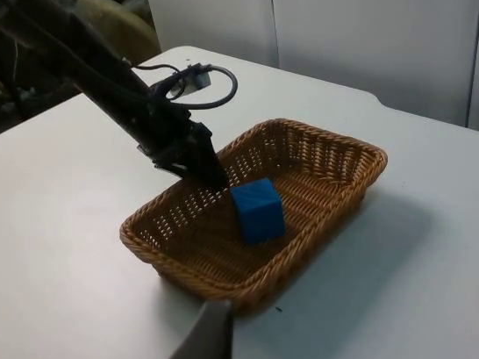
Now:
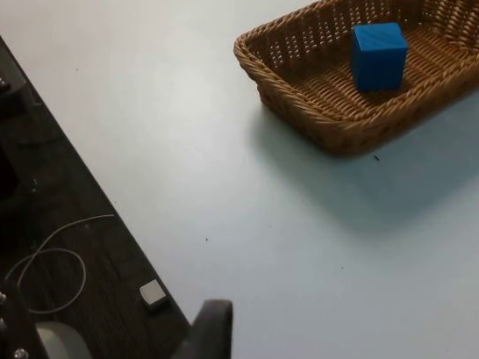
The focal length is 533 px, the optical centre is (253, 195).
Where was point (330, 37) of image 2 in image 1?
[212, 198]
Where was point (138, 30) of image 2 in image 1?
[26, 227]
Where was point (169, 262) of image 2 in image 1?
out of view
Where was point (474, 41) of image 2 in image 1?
[340, 174]
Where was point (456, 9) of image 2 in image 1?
[317, 149]
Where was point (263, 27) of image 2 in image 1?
[145, 207]
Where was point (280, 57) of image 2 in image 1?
[168, 229]
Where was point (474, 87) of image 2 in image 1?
[350, 217]
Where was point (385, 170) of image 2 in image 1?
[289, 321]
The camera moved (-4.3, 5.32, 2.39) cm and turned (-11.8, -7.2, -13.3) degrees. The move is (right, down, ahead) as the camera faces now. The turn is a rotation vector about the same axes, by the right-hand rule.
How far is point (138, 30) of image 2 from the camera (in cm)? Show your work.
Same point in image 1: (26, 227)
Lens distortion: small
Corrected for the turn = (26, 227) rotated by (11.8, 7.2, 13.3) degrees = (109, 74)
Disparity in y = 74 - 30 = 44 px
Pixels from centre = 74 - 195 = -121 px
Depth = (focal length · move down - pixels from centre · move ahead) / disparity = (533 · 5.32 - (-121) · 2.39) / 44 = (2835.56 - (-289.19)) / 44 = 3124.75 / 44 = 71.0 cm
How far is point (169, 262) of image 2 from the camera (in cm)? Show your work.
Same point in image 1: out of view, so can't triangulate
Depth by eye ≈ 46.3 cm
